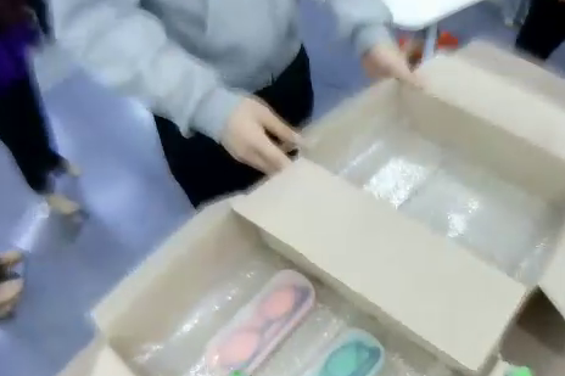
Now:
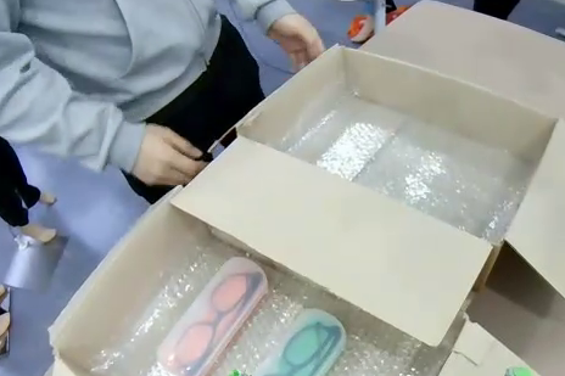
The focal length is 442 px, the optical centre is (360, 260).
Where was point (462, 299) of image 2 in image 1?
[497, 335]
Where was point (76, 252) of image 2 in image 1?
[95, 230]
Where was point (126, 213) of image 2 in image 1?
[150, 199]
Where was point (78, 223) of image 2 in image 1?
[101, 201]
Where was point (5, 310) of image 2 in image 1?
[19, 275]
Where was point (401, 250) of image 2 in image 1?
[446, 286]
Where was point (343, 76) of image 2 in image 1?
[395, 107]
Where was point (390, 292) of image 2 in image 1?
[431, 323]
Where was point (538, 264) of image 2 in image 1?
out of view
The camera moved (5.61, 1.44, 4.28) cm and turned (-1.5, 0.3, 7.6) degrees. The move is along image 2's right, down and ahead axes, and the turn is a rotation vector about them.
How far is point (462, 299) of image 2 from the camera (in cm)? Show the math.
Match in image 1: (497, 335)
Lens distortion: too large to triangulate
Depth by eye ≈ 43.8 cm
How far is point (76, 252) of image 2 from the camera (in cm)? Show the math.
Match in image 1: (95, 230)
Lens distortion: too large to triangulate
Depth by eye ≈ 172.4 cm
